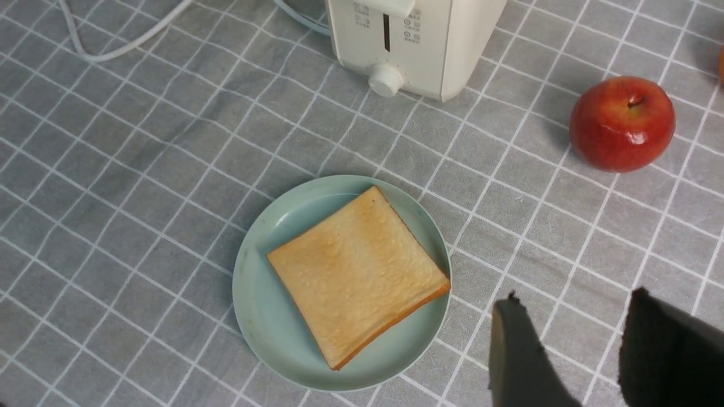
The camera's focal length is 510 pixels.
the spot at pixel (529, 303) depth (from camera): 43.4cm
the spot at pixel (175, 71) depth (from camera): 54.8cm
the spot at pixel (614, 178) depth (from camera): 46.7cm
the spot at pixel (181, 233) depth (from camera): 48.3cm
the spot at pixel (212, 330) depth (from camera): 44.8cm
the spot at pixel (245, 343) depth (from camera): 44.2cm
